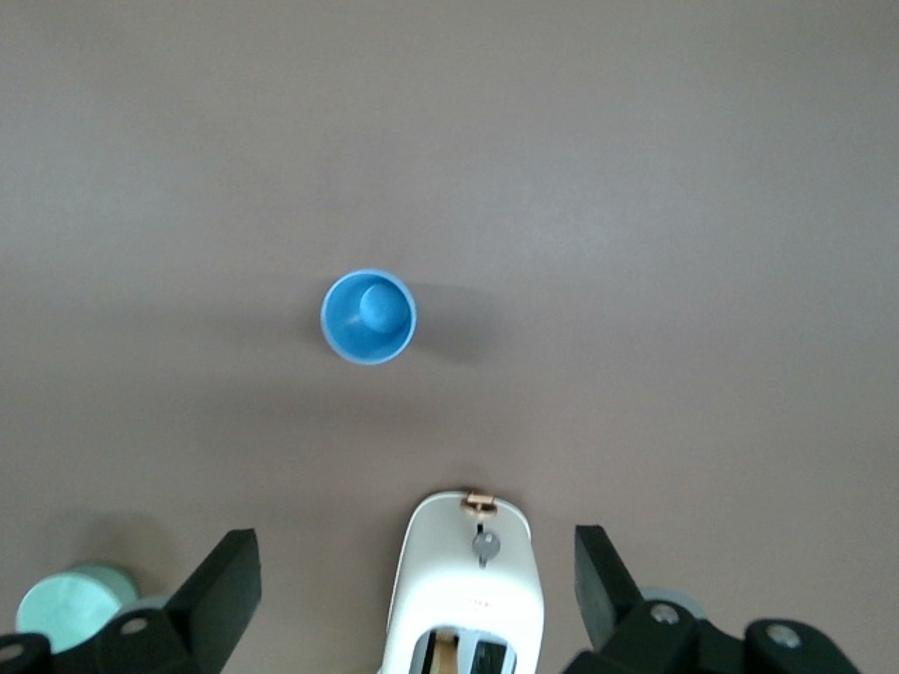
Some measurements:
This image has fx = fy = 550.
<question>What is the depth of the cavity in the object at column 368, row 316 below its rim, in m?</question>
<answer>About 0.084m</answer>
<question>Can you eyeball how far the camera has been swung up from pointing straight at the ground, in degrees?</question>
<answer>About 8 deg</answer>
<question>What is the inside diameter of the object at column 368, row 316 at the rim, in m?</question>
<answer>About 0.076m</answer>
